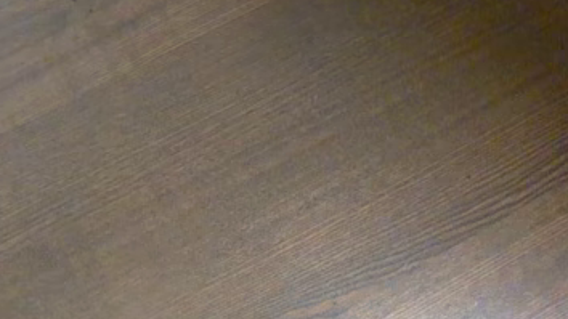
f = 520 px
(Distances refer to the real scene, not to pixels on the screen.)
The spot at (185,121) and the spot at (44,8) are 18.1 centimeters apart.
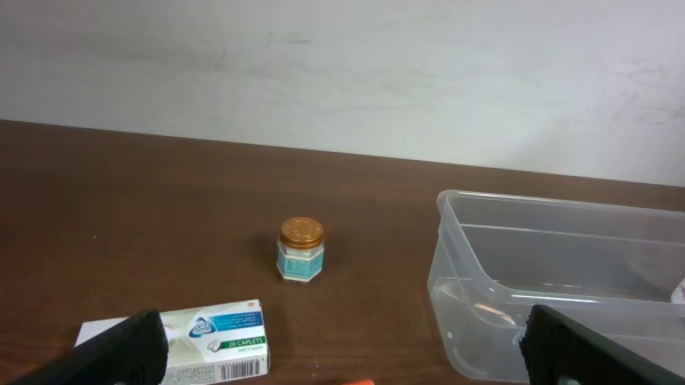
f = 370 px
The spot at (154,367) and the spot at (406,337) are 25.6 centimeters apart.
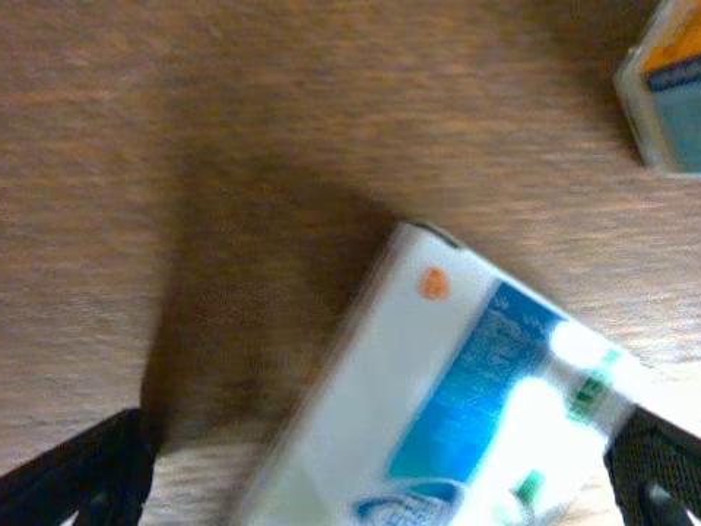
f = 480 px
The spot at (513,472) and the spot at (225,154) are 8.1 centimeters apart.
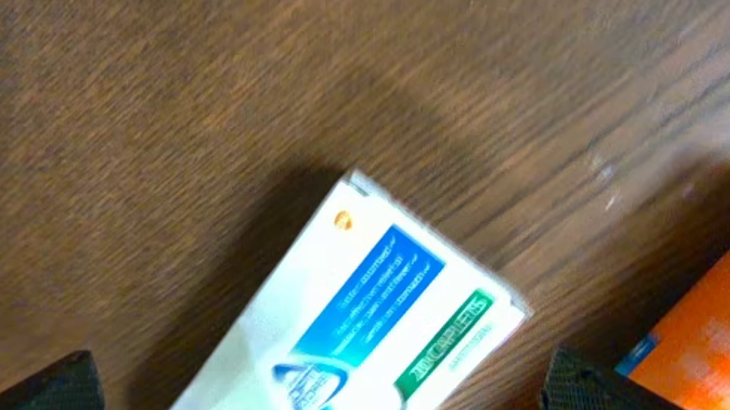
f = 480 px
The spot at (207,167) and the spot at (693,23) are 12.6 centimeters apart.
